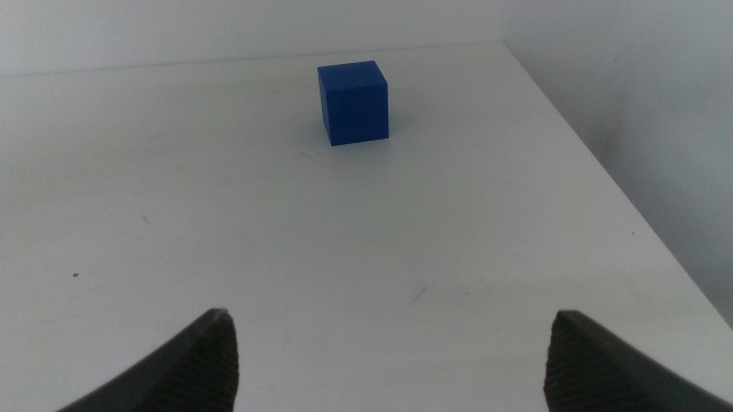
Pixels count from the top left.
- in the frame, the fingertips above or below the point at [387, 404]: Above
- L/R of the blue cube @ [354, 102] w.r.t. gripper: Left
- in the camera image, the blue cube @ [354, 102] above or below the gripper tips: Above
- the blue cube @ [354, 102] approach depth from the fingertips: 32.8 centimeters
